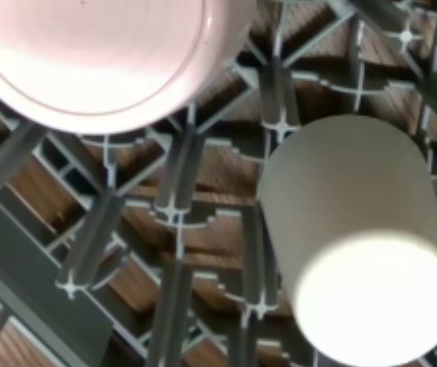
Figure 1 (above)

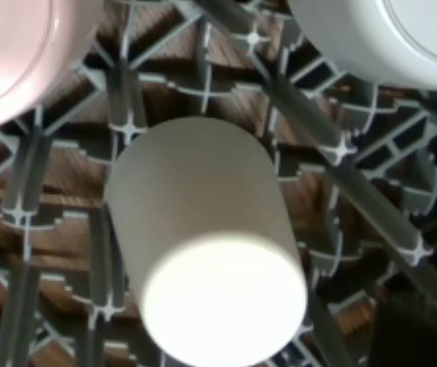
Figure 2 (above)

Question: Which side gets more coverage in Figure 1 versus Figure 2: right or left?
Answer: left

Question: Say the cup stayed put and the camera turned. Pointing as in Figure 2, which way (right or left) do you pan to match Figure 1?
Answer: left

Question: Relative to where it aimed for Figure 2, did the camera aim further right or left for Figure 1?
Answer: left

